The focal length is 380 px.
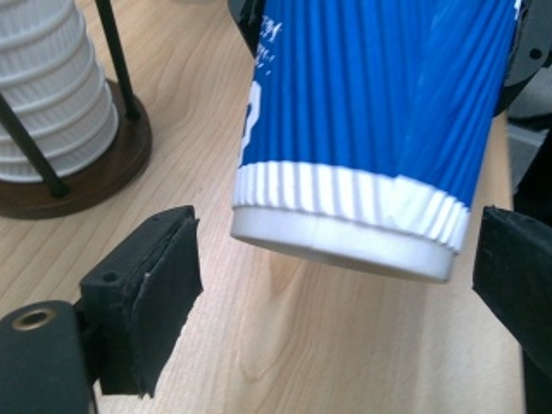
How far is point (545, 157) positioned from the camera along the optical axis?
41.4 cm

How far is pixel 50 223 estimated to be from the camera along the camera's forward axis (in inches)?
7.98

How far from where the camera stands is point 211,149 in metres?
0.242

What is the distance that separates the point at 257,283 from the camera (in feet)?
0.635

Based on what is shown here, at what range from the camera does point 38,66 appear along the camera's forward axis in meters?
0.160

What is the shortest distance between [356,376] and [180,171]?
0.150 meters

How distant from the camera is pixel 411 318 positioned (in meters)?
0.189

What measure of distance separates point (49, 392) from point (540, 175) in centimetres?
51.5

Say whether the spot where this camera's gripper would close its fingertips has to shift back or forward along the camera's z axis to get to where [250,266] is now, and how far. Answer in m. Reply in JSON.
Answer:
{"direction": "forward", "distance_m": 0.086}

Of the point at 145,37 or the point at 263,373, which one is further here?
the point at 145,37

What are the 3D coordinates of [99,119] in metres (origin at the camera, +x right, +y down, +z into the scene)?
(-0.094, -0.047, 0.205)

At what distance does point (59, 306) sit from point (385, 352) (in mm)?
155

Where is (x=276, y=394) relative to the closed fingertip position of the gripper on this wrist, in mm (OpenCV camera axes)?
(-16, 75, 52)

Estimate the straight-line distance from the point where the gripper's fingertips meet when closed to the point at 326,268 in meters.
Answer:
0.093

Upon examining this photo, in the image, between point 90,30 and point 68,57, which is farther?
point 90,30

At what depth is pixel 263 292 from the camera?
0.191 meters

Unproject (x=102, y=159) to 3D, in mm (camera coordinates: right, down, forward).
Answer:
(-97, -27, 215)

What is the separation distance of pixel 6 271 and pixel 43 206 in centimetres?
3.5

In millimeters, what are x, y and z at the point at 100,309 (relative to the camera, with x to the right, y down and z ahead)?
(-29, 17, 64)

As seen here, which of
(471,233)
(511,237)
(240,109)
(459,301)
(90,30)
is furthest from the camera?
(90,30)

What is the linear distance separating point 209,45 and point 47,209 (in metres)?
0.179

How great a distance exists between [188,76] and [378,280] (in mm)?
197

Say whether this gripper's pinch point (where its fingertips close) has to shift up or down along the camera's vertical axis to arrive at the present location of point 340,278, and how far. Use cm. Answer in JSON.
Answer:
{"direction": "down", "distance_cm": 3.1}

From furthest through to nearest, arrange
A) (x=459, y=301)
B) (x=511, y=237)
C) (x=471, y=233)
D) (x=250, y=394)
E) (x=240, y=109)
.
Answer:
(x=240, y=109)
(x=471, y=233)
(x=459, y=301)
(x=250, y=394)
(x=511, y=237)

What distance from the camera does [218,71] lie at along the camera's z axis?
0.937 ft

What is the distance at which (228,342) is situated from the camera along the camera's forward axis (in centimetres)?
17.6
